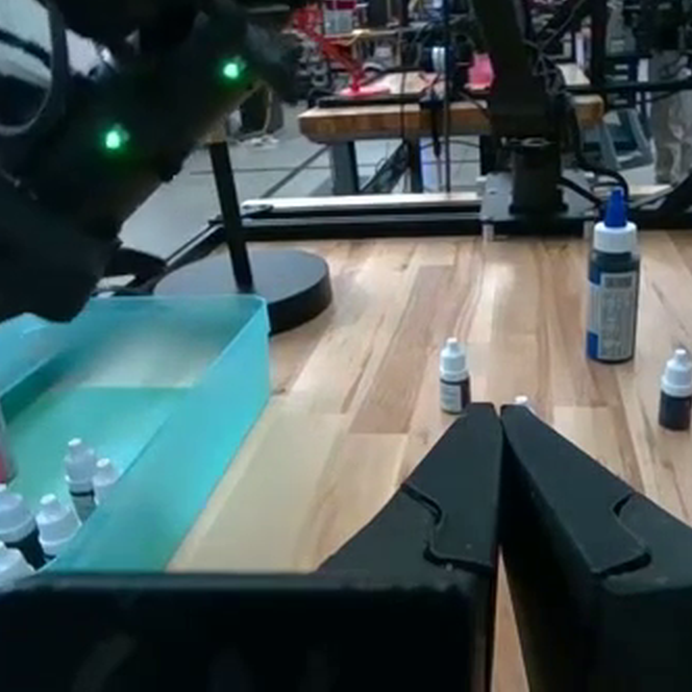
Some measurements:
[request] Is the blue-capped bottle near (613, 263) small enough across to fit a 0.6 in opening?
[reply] no
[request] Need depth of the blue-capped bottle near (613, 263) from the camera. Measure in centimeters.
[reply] approx. 44.3 cm
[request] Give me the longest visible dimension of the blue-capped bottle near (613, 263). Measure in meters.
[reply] approx. 0.119 m
